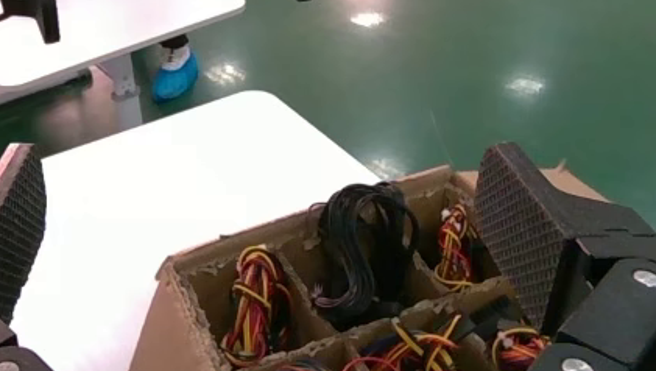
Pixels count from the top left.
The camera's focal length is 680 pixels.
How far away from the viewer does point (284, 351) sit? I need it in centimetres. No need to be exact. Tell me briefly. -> In camera coordinates, point (284, 351) has a depth of 49 centimetres.
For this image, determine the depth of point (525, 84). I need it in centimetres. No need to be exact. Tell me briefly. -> Point (525, 84) is at a depth of 244 centimetres.
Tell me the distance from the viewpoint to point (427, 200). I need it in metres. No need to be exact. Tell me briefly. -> The z-distance from the camera to point (427, 200) is 0.58 metres.
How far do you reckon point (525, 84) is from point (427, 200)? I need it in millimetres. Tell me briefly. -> The distance from point (525, 84) to point (427, 200) is 1983 millimetres.
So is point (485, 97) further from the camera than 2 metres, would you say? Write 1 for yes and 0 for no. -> 1
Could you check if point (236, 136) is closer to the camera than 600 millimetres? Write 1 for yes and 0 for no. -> 0
